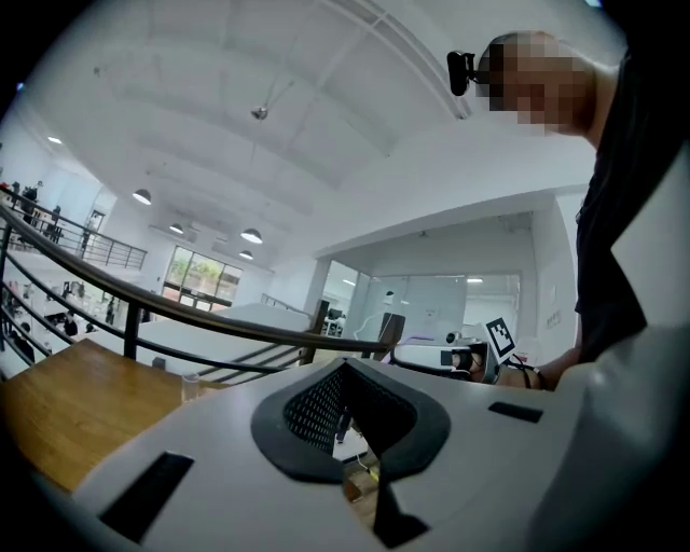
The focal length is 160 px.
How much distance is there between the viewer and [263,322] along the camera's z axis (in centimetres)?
212.8

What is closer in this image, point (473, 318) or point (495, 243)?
point (495, 243)

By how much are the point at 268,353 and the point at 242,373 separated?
499 mm

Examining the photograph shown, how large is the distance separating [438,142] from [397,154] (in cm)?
66.8

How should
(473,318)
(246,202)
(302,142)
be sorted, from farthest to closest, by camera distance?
(473,318) > (246,202) > (302,142)

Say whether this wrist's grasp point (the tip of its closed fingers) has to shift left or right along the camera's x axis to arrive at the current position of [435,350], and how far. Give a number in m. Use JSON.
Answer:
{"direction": "right", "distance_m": 0.106}

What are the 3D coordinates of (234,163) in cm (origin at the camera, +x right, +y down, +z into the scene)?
(-266.4, -276.2, 301.2)

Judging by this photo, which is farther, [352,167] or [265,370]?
[352,167]

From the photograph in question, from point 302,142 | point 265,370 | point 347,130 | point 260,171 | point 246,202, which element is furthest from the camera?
point 246,202

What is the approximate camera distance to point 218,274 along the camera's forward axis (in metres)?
6.046

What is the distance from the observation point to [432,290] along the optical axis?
10.348 feet

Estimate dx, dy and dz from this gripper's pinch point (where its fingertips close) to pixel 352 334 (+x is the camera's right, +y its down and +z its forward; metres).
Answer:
(0.183, 1.492, 4.129)

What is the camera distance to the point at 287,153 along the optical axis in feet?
8.792

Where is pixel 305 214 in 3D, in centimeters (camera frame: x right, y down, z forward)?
(-109.8, -177.9, 432.5)

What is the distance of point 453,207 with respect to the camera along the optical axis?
112.4cm

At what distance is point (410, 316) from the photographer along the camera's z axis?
11.060ft

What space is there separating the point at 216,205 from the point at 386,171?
18.912 feet

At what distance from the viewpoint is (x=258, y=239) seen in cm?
364.6

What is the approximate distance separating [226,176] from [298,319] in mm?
4251

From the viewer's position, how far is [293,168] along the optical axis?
3004 millimetres

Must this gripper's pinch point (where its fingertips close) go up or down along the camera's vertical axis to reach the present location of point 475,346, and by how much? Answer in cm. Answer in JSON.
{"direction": "down", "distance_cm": 4.1}

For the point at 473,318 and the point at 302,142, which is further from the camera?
the point at 473,318

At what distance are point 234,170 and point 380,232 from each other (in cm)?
418.8

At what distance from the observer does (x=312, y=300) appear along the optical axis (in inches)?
142.85

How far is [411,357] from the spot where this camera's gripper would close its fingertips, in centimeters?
11.2

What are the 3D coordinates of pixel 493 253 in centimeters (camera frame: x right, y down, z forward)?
(256.3, -40.8, 223.2)

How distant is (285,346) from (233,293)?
5660mm
